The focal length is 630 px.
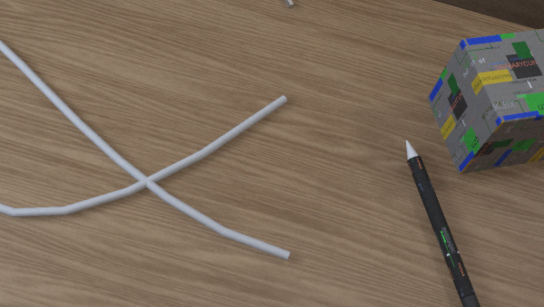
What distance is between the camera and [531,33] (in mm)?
444

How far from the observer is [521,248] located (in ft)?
1.455

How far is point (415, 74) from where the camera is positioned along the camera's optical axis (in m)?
0.509

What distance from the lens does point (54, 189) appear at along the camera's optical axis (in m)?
0.425

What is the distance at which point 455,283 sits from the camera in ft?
1.373

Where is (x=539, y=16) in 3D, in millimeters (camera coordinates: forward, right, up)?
(866, 363, 186)

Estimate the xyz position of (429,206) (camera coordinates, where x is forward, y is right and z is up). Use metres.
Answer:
(0.442, 0.110, -0.037)

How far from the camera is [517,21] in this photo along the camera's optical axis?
0.883 metres

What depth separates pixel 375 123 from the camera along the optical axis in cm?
48.1

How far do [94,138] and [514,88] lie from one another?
286 mm

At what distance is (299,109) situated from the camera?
1.574ft

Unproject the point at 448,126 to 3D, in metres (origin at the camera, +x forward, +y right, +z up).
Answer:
(0.471, 0.131, 0.020)

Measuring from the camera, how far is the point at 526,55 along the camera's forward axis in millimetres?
434
